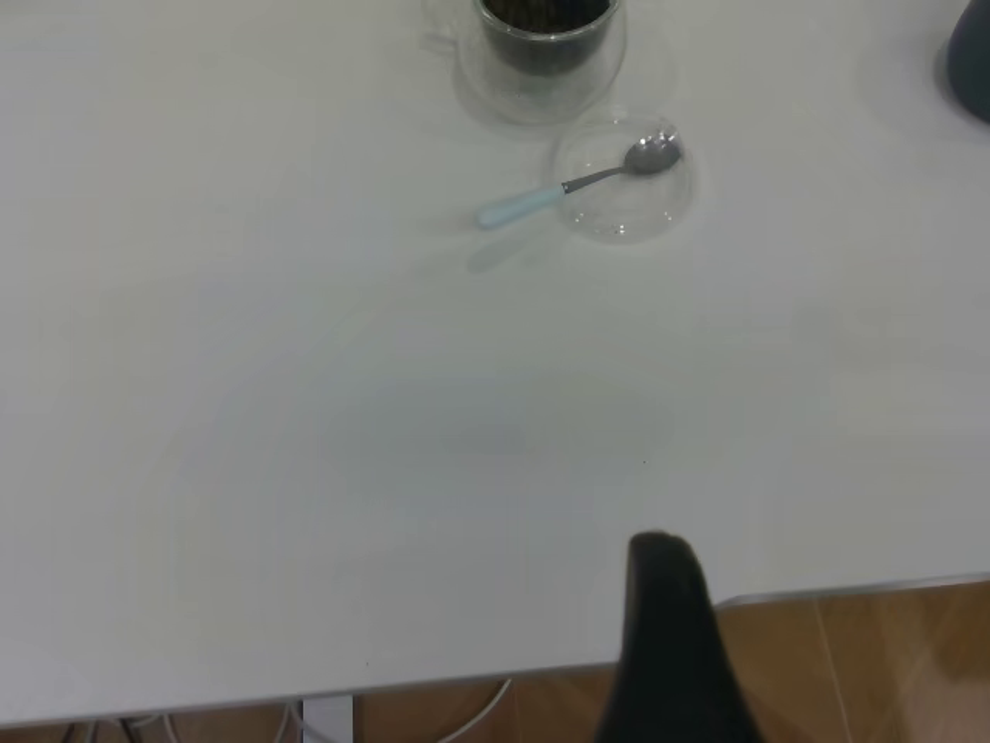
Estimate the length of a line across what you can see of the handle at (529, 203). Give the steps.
Real size: about 5.5 cm
Edges: (477, 221), (563, 193)
Apparent size = sqrt((563 - 477)^2 + (221 - 193)^2) = 90 px
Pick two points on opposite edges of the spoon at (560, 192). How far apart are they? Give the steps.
Real size: about 13.2 cm
Edges: (480, 226), (677, 144)
Apparent size = sqrt((677 - 480)^2 + (226 - 144)^2) = 213 px
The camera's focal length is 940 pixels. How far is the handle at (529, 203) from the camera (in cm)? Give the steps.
Depth = focal length * real size / apparent size = 940 * 5.5 / 90 = 57.4 cm
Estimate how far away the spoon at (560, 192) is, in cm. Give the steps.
Depth = focal length * real size / apparent size = 940 * 13.2 / 213 = 58.3 cm
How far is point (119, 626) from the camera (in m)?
0.454
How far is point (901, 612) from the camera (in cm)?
122.6
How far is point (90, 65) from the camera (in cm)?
60.8
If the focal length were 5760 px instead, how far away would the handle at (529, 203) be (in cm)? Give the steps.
Depth = focal length * real size / apparent size = 5760 * 5.5 / 90 = 352.0 cm
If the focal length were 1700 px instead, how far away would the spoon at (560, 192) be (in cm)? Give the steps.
Depth = focal length * real size / apparent size = 1700 * 13.2 / 213 = 105.4 cm
